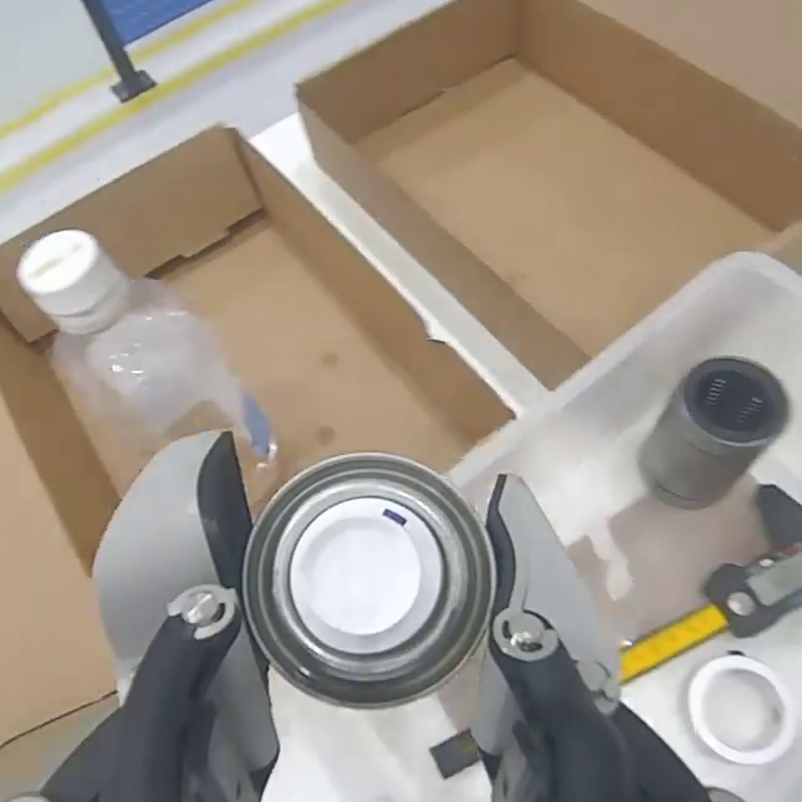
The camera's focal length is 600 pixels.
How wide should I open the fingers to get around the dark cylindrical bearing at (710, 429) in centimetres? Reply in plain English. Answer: The dark cylindrical bearing at (710, 429) is roughly 5.1 cm across.
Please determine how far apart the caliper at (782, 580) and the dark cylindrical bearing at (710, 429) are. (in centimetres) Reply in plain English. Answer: The straight-line distance between the caliper at (782, 580) and the dark cylindrical bearing at (710, 429) is 8.9 cm.
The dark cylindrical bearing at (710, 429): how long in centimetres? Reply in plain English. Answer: The actual length of the dark cylindrical bearing at (710, 429) is close to 8.6 cm.
